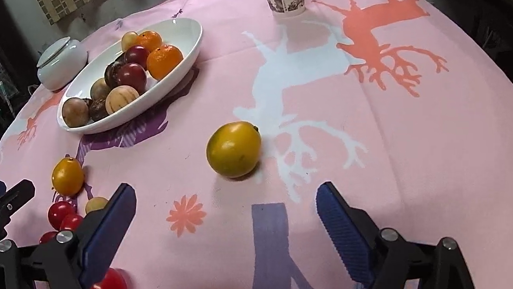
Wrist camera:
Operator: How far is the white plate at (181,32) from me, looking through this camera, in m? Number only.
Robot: 0.362
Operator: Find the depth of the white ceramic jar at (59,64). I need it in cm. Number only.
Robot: 43.1
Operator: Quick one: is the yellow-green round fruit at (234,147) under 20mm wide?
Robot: no
